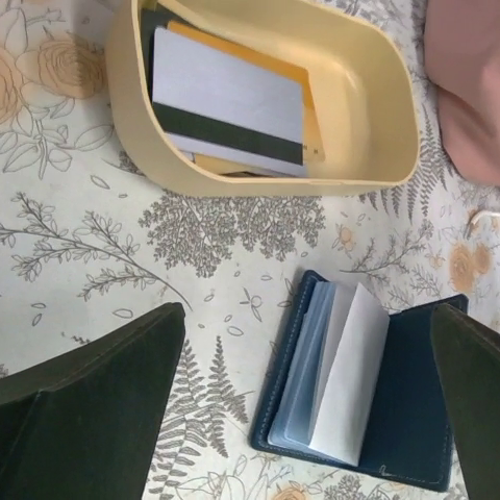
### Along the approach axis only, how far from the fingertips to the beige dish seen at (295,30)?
Roughly 18.4 cm ahead of the tips.

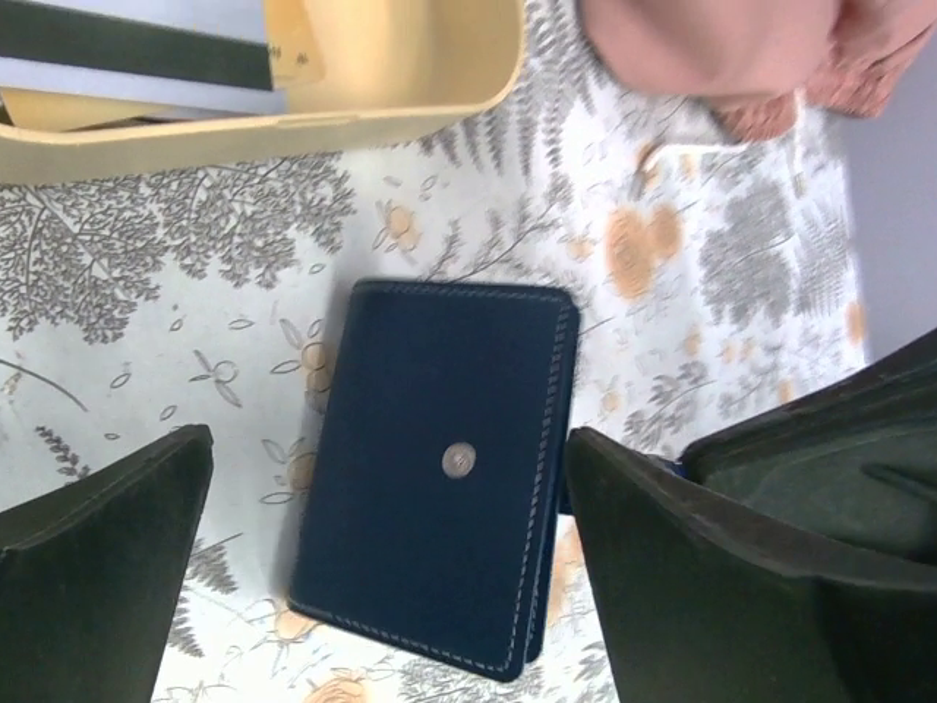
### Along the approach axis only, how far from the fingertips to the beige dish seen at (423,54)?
Roughly 15.2 cm ahead of the tips.

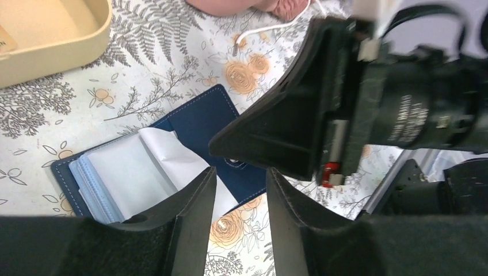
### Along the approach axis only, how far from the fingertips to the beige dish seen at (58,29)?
Roughly 12.9 cm ahead of the tips.

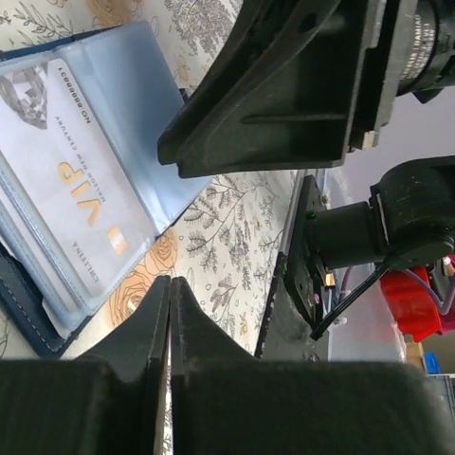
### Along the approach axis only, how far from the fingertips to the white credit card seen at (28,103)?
Roughly 5.0 cm ahead of the tips.

